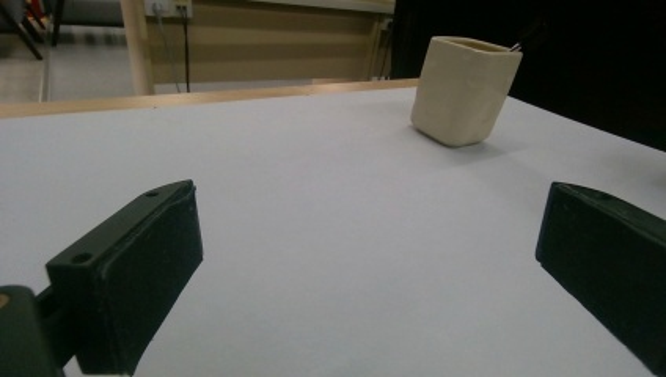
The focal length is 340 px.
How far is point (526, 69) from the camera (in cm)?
95.1
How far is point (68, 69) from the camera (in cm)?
239.3
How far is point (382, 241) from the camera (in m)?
0.240
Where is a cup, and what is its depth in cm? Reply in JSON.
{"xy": [470, 66], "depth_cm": 34.4}
